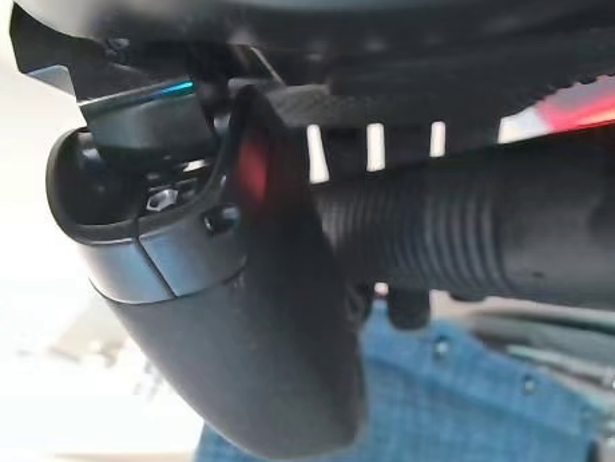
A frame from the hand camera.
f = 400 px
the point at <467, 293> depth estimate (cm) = 7.5
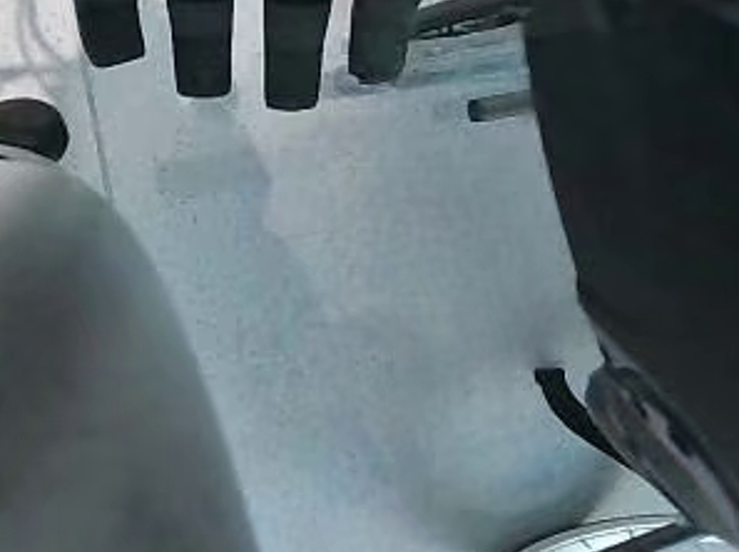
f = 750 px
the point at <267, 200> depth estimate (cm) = 59.5
